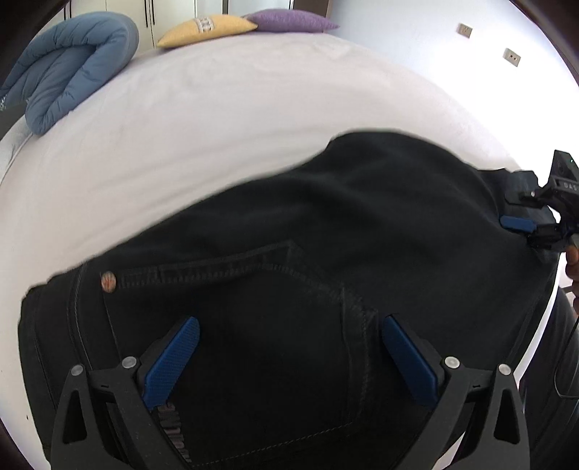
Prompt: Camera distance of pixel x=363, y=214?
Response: 128 mm

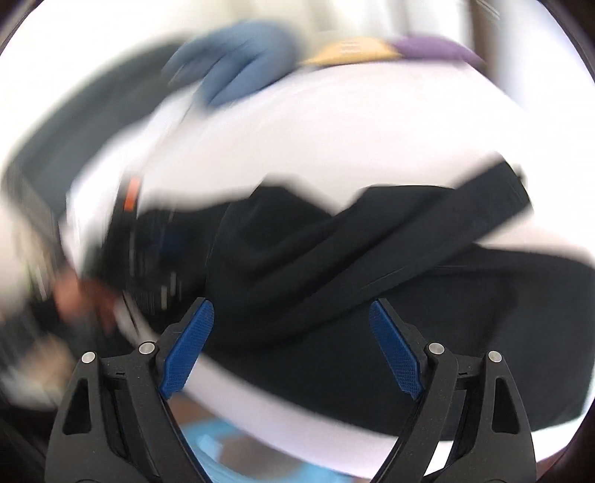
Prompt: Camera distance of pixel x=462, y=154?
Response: 335 mm

